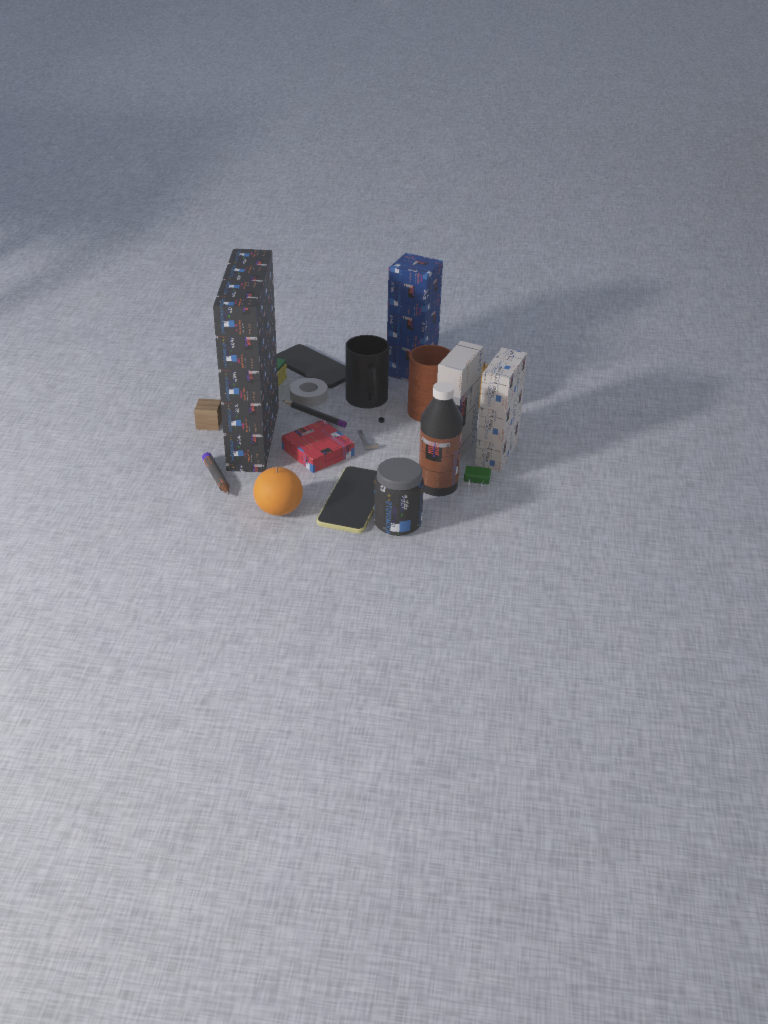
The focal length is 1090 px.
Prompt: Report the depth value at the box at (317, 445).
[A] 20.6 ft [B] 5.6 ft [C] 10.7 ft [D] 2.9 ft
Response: [B] 5.6 ft

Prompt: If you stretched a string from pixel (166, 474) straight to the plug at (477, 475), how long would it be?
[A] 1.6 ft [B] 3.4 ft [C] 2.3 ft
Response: [A] 1.6 ft

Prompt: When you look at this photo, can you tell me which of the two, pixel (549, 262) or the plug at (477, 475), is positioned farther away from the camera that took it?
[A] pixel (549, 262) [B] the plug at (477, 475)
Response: [A] pixel (549, 262)

